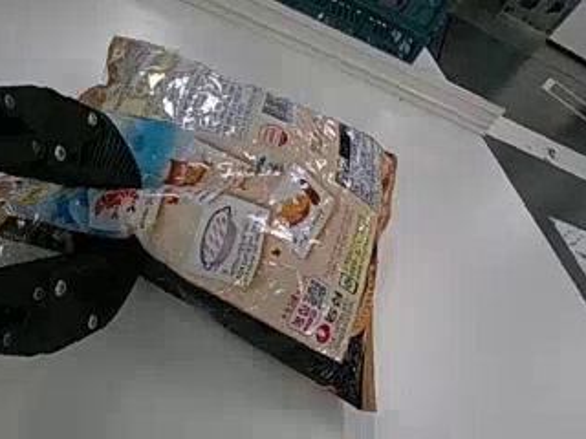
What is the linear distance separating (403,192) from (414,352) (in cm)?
17.3

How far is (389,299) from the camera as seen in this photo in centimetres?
28.1

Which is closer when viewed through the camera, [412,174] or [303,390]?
[303,390]

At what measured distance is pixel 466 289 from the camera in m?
0.327

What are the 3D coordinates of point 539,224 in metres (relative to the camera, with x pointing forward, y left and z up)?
(2.409, -1.433, -0.026)

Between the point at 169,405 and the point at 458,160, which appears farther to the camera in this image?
the point at 458,160

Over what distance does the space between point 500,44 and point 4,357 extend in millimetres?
7417

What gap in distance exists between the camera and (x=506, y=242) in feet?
1.339

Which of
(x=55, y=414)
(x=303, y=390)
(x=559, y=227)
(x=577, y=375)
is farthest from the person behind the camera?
(x=559, y=227)

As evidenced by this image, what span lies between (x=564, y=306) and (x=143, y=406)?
0.372 meters

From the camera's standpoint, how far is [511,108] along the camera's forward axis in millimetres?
3943

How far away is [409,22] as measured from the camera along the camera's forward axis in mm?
550

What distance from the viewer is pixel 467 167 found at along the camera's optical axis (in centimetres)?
49.6

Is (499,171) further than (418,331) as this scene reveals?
Yes

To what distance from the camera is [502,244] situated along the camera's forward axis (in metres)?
0.404

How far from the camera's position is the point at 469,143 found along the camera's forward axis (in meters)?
0.553

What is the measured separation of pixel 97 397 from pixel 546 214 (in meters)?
2.902

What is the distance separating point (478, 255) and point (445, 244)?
0.121 feet

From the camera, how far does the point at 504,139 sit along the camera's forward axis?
3.195 m

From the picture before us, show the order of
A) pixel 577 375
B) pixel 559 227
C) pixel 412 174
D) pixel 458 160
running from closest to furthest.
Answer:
pixel 577 375 < pixel 412 174 < pixel 458 160 < pixel 559 227

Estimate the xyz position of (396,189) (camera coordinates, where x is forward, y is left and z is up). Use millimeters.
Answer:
(389, -98, 29)

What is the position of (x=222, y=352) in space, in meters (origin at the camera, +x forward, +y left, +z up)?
(0.198, 0.036, -0.067)

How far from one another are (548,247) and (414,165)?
0.541 ft
